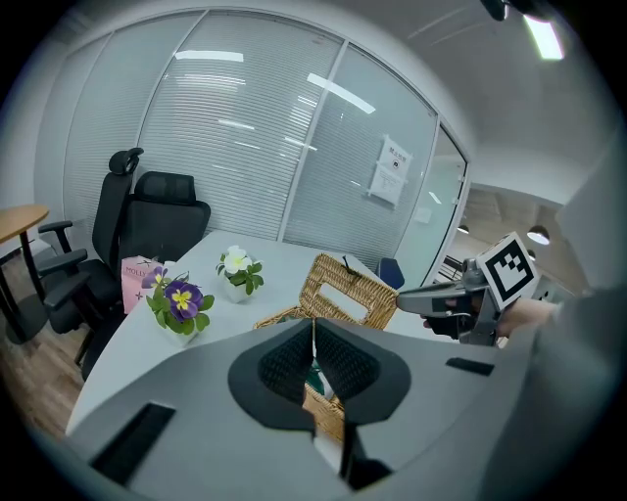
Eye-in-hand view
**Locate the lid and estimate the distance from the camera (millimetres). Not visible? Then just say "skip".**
column 350, row 293, 252 millimetres

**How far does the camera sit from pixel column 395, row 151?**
954 millimetres.

